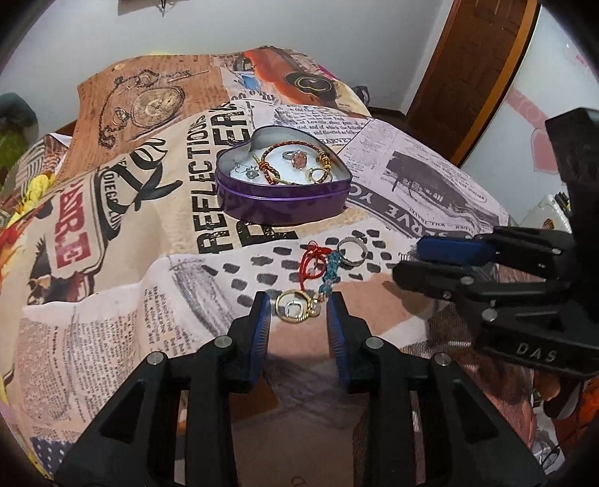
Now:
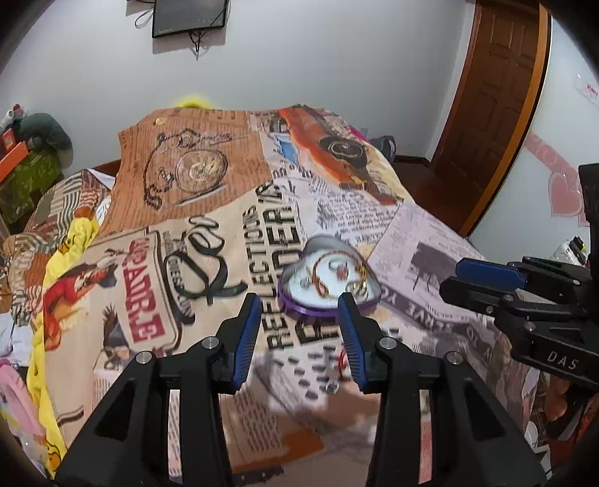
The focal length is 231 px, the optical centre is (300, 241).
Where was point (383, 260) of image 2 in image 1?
[353, 161]
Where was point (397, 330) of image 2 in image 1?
[377, 233]
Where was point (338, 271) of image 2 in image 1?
[295, 160]
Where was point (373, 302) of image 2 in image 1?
[340, 188]
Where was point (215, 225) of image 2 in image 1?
[162, 142]
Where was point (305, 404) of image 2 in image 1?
hidden
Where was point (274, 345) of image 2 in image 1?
[206, 247]
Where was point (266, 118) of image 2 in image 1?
[230, 59]
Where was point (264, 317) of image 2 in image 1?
[197, 214]
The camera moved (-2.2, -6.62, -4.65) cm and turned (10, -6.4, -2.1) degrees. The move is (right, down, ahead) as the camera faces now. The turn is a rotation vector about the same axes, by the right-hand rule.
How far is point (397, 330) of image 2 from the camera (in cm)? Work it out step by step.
Match in image 1: (377, 233)
Lens distortion: too large to triangulate
Estimated depth ≈ 21.0 cm
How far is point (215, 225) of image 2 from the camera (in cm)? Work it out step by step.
Match in image 1: (162, 142)
Lens distortion: too large to triangulate
Estimated depth ≈ 32.4 cm
